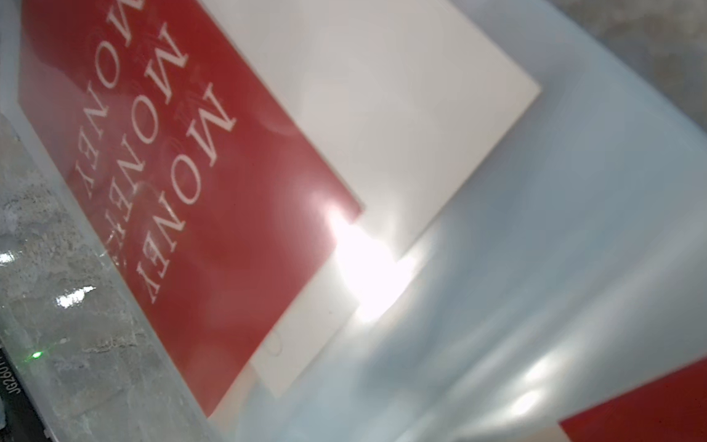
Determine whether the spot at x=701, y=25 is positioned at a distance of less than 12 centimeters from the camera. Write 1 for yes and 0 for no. 1
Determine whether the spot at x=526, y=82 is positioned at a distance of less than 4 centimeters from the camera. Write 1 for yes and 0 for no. 0
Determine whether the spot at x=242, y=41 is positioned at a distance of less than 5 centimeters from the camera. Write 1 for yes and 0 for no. 0
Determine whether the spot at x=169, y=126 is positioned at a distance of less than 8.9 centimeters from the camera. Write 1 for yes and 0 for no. 0
